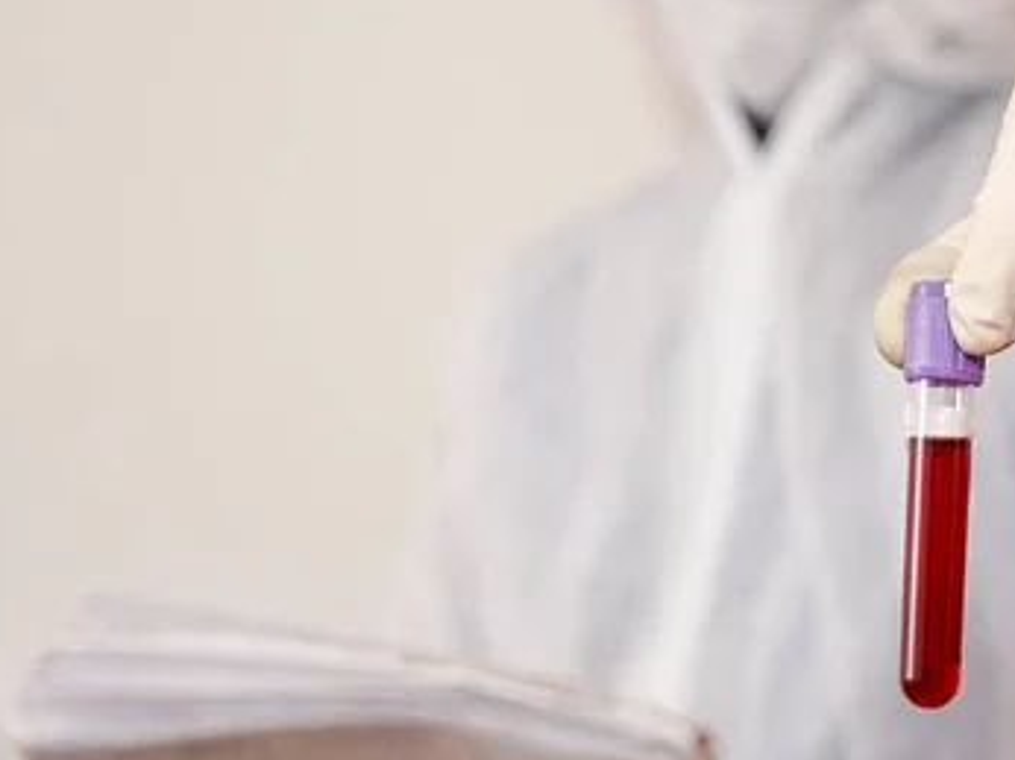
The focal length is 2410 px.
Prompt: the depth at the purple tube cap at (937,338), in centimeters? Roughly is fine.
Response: 48cm.

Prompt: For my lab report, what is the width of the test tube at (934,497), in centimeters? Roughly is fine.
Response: 1cm.

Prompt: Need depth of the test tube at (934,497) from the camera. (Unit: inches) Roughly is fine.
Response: 19in.

